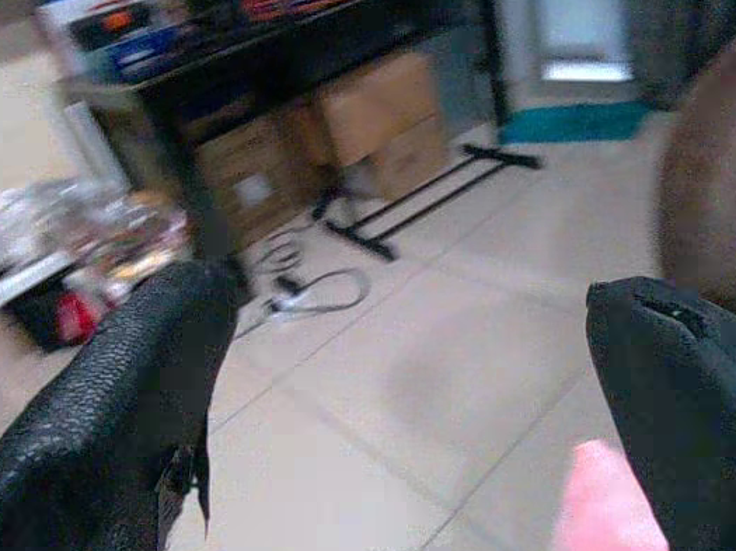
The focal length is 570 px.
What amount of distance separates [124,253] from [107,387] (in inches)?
59.12

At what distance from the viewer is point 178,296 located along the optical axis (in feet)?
0.256

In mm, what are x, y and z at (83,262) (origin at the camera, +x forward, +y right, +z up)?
(1449, -720, 32)

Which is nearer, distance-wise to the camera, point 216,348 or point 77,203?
point 216,348

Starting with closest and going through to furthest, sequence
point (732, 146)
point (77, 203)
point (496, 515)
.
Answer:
point (732, 146) → point (496, 515) → point (77, 203)

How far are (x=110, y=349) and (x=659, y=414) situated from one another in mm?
71

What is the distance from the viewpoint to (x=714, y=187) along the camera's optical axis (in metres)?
0.652

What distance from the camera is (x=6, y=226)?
5.260 feet

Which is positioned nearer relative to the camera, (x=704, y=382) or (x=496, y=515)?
(x=704, y=382)

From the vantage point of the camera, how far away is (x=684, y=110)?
27.26 inches

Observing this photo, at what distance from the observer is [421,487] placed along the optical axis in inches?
41.91

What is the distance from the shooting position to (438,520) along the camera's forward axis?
1009 millimetres

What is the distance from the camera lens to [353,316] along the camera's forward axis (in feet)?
4.950

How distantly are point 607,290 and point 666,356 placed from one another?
1.9 cm

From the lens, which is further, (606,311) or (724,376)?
(606,311)

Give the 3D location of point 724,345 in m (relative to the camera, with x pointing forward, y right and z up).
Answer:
(0.071, 0.044, -0.009)

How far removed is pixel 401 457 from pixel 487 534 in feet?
0.713

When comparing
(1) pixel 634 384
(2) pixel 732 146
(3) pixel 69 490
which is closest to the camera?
(3) pixel 69 490

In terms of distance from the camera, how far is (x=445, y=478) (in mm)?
1066

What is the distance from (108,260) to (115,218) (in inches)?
4.49

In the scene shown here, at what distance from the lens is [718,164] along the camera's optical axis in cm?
64.9

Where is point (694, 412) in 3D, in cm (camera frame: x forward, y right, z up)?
(7.1, 4.0, -1.7)
